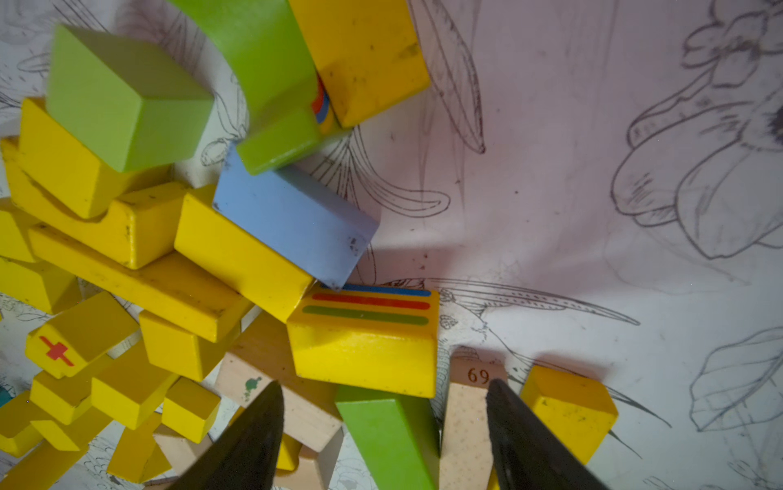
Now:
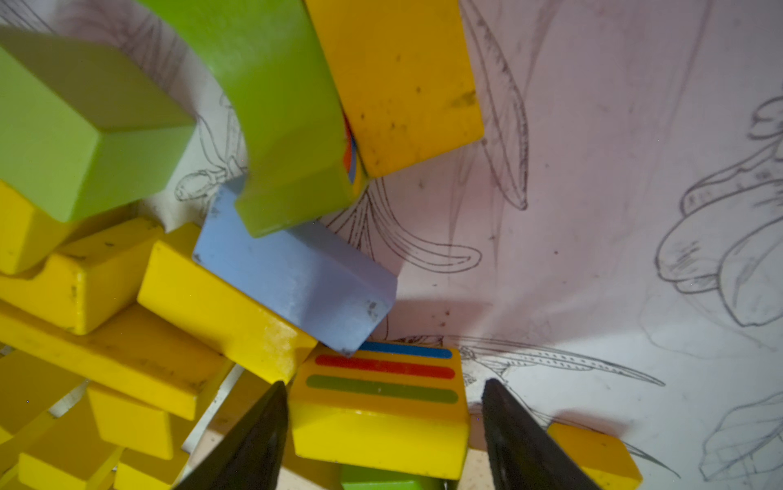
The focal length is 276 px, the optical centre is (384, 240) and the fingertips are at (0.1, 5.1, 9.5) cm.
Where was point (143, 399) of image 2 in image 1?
[178, 324]
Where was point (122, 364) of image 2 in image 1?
[162, 292]
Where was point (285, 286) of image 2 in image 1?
[283, 227]
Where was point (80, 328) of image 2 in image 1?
[133, 263]
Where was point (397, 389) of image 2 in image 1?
[377, 315]
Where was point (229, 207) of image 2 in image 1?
[235, 155]
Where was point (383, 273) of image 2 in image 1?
[363, 217]
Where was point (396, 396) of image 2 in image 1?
[375, 319]
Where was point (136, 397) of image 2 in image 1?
[172, 322]
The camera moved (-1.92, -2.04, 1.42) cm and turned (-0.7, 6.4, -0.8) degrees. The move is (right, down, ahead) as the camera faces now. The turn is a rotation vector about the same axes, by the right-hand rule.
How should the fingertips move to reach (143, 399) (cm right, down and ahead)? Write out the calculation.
Same point in image 1: (178, 324)
Lens distortion: small
Without the rotation = (178, 324) rotated by (0.7, -6.4, 0.8) degrees = (125, 325)
Shift in y = 325 − 399 = -74 px
Pixels from centre = 325 − 240 = 85 px
Depth = (focal length × move down − pixels from centre × move ahead) / shift = (276 × (-2.04) − 85 × 1.42) / (-74) = (-563.04 − 120.7) / (-74) = -683.74 / (-74) = 9.2 cm
Right of the camera ≈ -8.1 cm
Down from the camera ≈ 5.0 cm
Offset = (right, down, depth) − fingertips = (-8.1, 5.0, 9.2) − (0.1, 5.1, 9.5) = (-8.2, -0.1, -0.3) cm
Between the fingers? no
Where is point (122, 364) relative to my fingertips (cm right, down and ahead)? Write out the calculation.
Same point in image 1: (162, 292)
Lens distortion: small
Without the rotation = (162, 292) rotated by (0.7, -6.4, 0.8) degrees = (106, 290)
Shift in y = 290 − 364 = -74 px
Pixels from centre = 290 − 240 = 50 px
Depth = (focal length × move down − pixels from centre × move ahead) / shift = (276 × (-2.04) − 50 × 1.42) / (-74) = (-563.04 − 71) / (-74) = -634.04 / (-74) = 8.6 cm
Right of the camera ≈ -8.1 cm
Down from the camera ≈ 3.6 cm
Offset = (right, down, depth) − fingertips = (-8.1, 3.6, 8.6) − (0.1, 5.1, 9.5) = (-8.2, -1.5, -0.9) cm
Between the fingers? no
